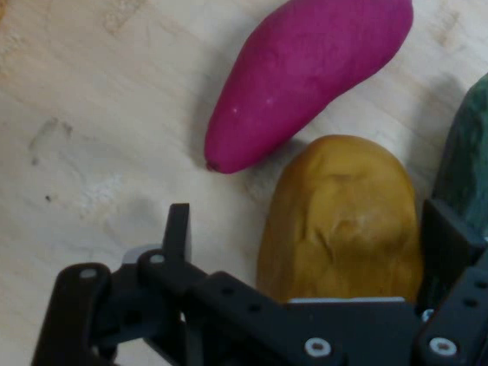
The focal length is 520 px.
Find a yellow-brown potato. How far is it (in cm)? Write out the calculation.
Position in the image: (341, 238)
Endpoints: (268, 218), (416, 217)
Apparent size = √((416 − 268)² + (218 − 217)²) = 148 px
Actual size ≈ 5.4 cm
Depth = focal length × actual size / apparent size = 520 × 5.4 / 148 = 19.0 cm
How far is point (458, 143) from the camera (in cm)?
22.5
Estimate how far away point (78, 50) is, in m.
0.232
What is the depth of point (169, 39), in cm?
24.0
